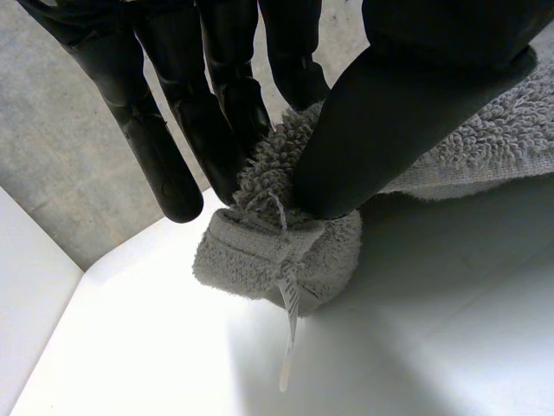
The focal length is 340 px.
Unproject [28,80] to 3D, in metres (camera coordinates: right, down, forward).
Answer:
(-0.400, -0.210, 0.541)

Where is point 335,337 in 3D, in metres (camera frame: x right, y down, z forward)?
(0.035, 0.076, 0.203)

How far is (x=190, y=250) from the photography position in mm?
450

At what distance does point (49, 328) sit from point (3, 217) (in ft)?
0.64

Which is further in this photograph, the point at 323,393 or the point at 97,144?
the point at 97,144

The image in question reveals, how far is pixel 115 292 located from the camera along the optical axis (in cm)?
46.4

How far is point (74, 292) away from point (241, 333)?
441mm

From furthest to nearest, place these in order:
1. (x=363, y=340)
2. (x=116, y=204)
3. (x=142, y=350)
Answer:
(x=116, y=204) → (x=142, y=350) → (x=363, y=340)

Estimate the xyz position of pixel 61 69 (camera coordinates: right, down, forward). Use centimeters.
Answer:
(-35.4, -23.1, 55.0)

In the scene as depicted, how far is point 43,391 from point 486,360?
0.40m

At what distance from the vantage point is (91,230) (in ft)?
2.10

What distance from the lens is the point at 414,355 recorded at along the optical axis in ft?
0.55

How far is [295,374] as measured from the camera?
0.20 m

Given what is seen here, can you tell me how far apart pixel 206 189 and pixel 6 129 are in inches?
13.38

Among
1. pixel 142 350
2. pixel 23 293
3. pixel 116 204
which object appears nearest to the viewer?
pixel 142 350

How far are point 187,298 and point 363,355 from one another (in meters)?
0.21

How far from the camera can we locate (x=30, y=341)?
1.377 ft

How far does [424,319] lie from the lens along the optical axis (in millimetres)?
179

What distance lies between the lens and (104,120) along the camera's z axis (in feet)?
1.94

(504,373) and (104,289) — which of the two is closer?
(504,373)

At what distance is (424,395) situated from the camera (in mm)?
152

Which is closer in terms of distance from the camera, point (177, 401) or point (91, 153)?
point (177, 401)

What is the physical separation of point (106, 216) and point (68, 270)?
0.376 feet
